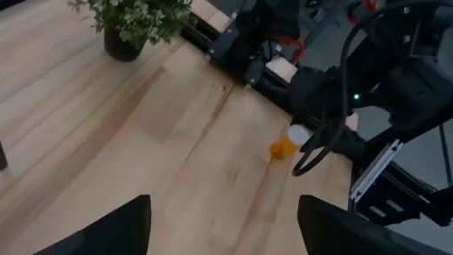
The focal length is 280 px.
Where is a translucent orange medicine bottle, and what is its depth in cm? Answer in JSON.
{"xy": [289, 144], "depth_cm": 52.0}
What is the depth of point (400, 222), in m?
0.71
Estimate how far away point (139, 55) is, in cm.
54.1
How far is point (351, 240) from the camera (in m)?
0.07
